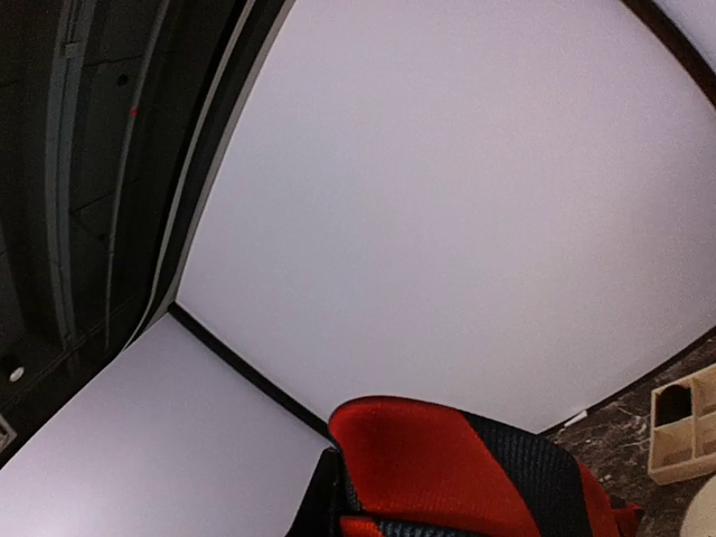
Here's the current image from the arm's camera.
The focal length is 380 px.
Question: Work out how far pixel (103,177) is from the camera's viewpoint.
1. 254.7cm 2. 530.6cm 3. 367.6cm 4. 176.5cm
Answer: 1

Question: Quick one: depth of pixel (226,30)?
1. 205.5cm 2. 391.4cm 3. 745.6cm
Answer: 1

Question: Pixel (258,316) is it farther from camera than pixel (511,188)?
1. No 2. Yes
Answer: 2

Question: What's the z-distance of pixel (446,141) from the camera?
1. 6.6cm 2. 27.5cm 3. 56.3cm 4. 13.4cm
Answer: 3

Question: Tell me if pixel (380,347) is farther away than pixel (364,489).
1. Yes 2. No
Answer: 1

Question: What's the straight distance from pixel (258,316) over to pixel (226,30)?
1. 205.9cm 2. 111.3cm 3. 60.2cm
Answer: 1

